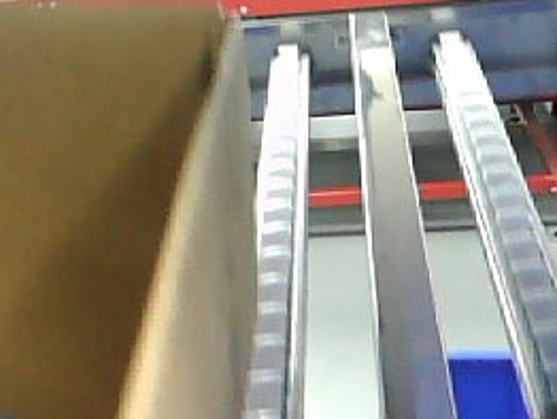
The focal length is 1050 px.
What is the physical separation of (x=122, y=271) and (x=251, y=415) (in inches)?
5.77

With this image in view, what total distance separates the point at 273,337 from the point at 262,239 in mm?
123

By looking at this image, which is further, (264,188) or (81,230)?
(264,188)

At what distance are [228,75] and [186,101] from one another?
0.161ft

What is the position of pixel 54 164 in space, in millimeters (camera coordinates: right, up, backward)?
(-99, 20, -463)

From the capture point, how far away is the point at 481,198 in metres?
0.785

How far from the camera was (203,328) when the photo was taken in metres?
0.317

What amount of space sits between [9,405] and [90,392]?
0.137 feet

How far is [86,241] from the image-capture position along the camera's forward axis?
1.593 ft

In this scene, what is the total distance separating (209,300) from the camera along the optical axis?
333 mm

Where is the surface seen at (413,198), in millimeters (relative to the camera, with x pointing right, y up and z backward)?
(95, 8, -744)

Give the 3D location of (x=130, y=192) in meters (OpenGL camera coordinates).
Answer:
(-0.066, 0.008, -0.469)

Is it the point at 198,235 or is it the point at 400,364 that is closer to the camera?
the point at 198,235

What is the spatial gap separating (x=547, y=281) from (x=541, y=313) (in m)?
0.039

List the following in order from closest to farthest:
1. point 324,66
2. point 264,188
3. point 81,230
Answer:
1. point 81,230
2. point 264,188
3. point 324,66

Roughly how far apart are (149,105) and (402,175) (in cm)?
36.6

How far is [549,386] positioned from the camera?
52.1 cm

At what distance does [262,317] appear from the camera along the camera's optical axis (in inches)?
26.76

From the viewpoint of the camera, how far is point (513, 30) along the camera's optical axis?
123.3 centimetres

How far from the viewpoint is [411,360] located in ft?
1.791

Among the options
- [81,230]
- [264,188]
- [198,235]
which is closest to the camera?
[198,235]

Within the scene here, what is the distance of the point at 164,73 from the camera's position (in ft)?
1.439
